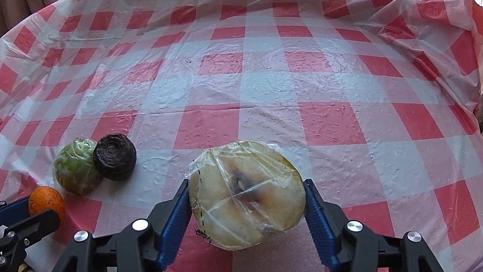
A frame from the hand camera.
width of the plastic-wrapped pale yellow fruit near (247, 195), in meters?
0.059m.
